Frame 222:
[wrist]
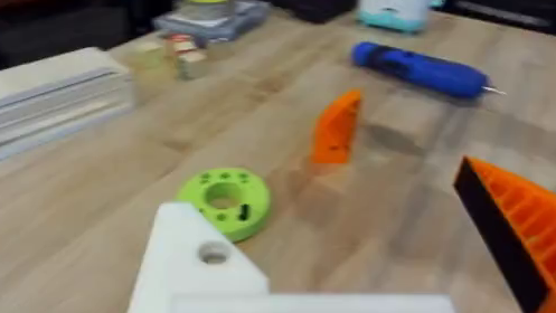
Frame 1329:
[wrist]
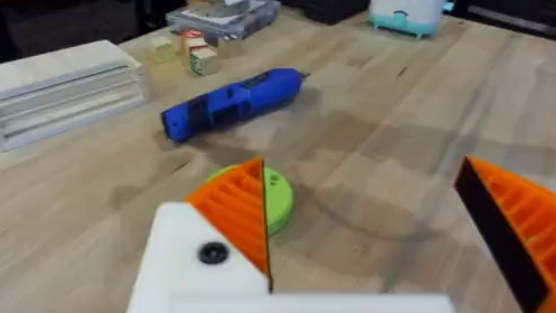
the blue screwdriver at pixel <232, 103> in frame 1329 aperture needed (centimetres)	4.7
